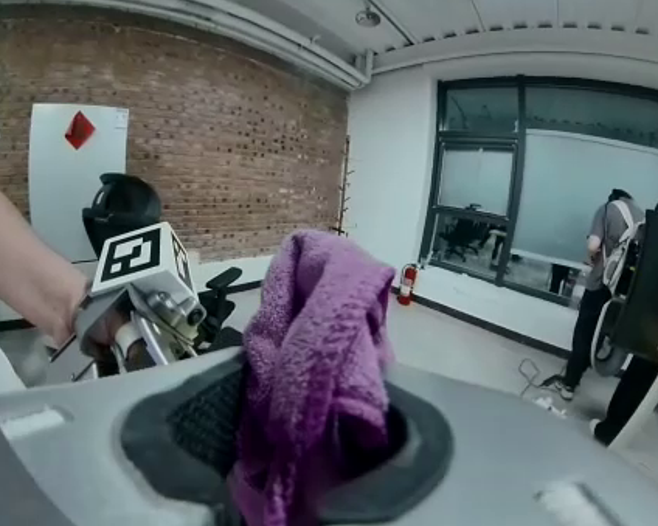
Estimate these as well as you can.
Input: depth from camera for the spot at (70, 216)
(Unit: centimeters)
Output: Approximately 70.3 centimeters
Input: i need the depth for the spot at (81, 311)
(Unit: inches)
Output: Approximately 4.4 inches
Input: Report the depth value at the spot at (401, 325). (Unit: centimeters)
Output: Approximately 207.6 centimeters
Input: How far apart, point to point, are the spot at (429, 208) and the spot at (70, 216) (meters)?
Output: Approximately 2.956 meters
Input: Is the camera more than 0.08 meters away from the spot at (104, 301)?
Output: Yes
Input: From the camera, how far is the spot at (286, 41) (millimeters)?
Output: Approximately 1491 millimeters
